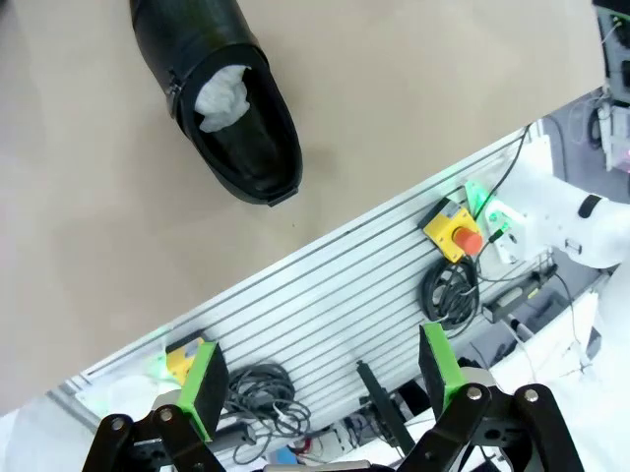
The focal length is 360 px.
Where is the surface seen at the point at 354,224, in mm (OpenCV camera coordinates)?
(60, -27, 565)

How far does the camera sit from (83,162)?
285 mm

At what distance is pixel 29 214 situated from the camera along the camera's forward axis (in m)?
0.283

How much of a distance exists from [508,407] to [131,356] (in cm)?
60.4

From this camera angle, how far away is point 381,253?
60.5cm

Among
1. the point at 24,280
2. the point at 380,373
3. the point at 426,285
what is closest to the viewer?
the point at 24,280

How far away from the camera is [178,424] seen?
8.9 centimetres

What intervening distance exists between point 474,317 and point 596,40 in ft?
1.992

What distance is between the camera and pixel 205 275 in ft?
1.227

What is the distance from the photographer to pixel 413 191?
56.9 centimetres

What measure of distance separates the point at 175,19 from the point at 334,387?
0.711 m

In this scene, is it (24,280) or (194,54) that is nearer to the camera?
(194,54)

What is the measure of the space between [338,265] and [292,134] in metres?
0.360

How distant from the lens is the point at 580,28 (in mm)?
374

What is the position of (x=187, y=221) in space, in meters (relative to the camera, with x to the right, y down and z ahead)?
(-0.130, -0.020, 0.344)

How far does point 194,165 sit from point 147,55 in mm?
116

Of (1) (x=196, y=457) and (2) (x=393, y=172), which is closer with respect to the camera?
(1) (x=196, y=457)

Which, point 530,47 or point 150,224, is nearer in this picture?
point 150,224

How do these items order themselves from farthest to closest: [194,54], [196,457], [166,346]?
[166,346]
[194,54]
[196,457]

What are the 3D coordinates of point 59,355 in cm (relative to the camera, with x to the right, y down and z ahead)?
(-32.7, 14.5, 35.5)

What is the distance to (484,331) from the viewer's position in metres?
0.802

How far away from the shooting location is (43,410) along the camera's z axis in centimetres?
45.4

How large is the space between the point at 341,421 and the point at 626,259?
2.315 ft
